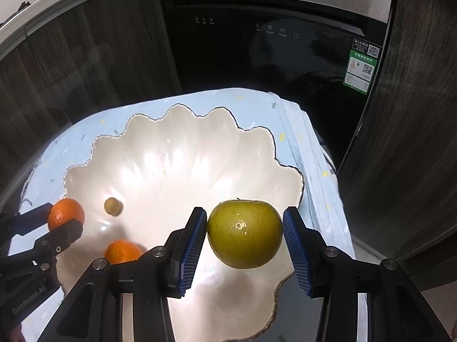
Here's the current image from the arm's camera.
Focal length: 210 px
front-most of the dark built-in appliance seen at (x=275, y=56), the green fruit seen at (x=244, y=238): The green fruit
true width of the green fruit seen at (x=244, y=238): 41 millimetres
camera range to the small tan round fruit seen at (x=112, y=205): 215 millimetres
